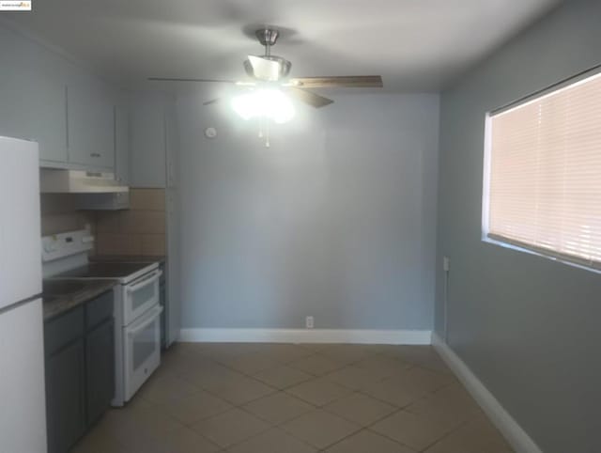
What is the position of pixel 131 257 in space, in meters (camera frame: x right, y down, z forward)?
(-1.53, 0.28, 4.12)

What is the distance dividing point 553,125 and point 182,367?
3326mm

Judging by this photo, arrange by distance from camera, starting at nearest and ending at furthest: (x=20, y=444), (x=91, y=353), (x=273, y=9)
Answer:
(x=20, y=444), (x=273, y=9), (x=91, y=353)

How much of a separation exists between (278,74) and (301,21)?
30 cm

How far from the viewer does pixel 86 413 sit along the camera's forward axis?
2.75 meters

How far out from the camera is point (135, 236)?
4.20 m

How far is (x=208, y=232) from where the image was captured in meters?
4.54

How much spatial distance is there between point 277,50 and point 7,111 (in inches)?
63.7

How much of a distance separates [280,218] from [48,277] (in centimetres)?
207

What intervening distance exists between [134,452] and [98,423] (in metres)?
0.49

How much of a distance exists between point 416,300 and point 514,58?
250 centimetres

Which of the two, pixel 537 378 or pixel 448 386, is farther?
pixel 448 386

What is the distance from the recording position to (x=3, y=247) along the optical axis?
175 centimetres

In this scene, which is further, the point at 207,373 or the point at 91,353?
the point at 207,373

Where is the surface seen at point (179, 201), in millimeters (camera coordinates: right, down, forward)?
(-1195, -247, 4508)

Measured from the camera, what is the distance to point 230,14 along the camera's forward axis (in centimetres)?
235

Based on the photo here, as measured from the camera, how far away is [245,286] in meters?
4.56

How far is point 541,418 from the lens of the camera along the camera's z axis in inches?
96.4

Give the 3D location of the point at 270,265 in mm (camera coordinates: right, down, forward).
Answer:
(-295, 389, 4543)

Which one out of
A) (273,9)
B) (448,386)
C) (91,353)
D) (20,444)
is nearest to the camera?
(20,444)

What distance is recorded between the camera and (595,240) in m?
2.04

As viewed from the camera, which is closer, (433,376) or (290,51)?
(290,51)

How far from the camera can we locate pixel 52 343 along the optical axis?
2.36m
